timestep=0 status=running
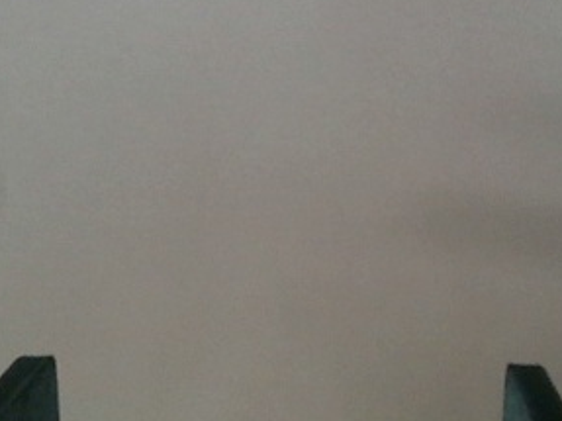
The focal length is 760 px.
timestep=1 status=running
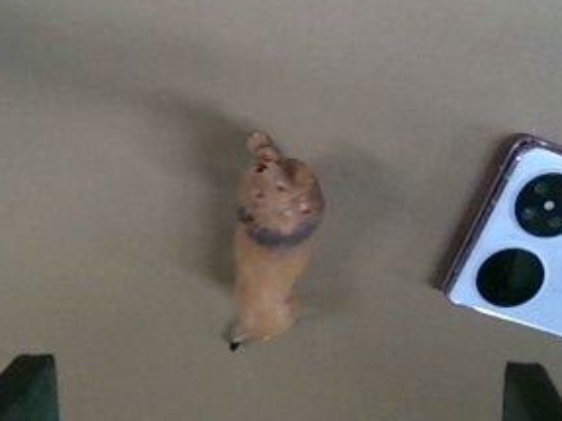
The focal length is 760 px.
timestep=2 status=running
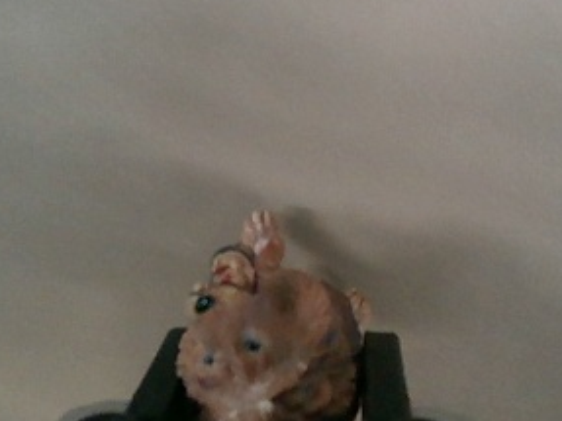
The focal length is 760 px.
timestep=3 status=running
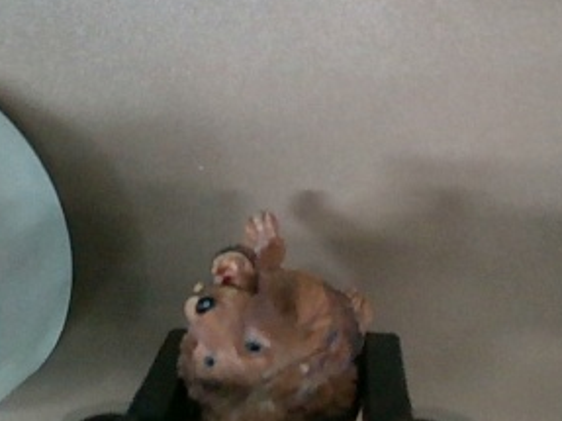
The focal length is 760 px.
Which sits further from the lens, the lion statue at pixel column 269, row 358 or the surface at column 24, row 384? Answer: surface at column 24, row 384
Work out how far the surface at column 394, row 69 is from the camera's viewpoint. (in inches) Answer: 7.4
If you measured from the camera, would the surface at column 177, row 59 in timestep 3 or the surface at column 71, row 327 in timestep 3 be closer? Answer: surface at column 177, row 59 in timestep 3
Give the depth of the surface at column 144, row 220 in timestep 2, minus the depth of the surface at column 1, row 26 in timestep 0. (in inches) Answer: -16.9
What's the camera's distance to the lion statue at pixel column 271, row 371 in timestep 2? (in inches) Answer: 4.9
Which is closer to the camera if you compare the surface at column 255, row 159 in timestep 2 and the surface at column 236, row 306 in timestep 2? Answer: surface at column 236, row 306 in timestep 2
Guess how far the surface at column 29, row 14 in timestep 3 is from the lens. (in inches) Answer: 8.4
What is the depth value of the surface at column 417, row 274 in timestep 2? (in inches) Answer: 7.7
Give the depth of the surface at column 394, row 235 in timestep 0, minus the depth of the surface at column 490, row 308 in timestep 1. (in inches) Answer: 11.7
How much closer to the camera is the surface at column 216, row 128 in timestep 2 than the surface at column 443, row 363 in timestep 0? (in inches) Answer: 19.0
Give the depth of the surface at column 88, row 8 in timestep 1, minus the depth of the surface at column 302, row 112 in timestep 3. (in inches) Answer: 4.4
